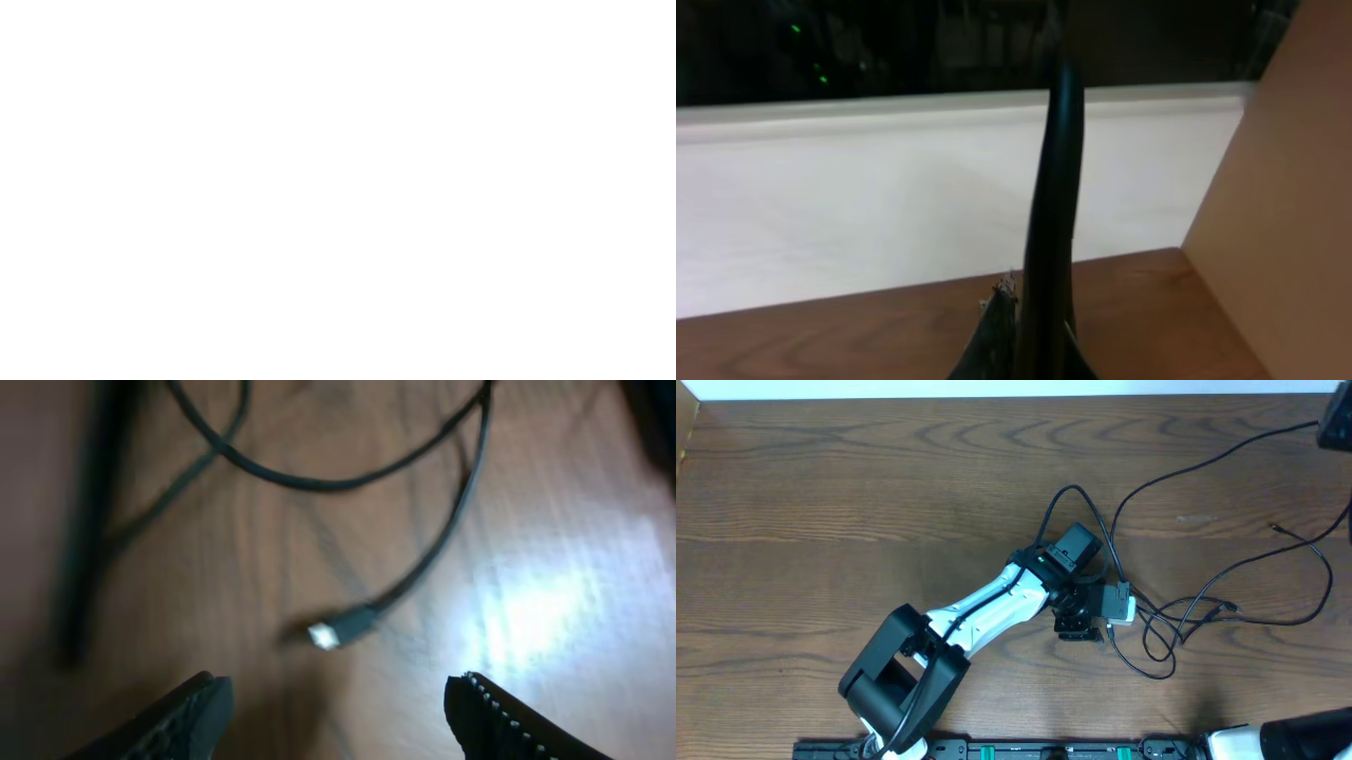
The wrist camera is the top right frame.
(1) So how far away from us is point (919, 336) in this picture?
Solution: 697 millimeters.
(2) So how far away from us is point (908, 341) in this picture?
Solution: 688 millimeters.
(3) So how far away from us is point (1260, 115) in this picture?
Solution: 645 millimeters.
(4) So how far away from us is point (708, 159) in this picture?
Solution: 512 millimeters.
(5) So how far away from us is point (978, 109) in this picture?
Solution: 557 millimeters.
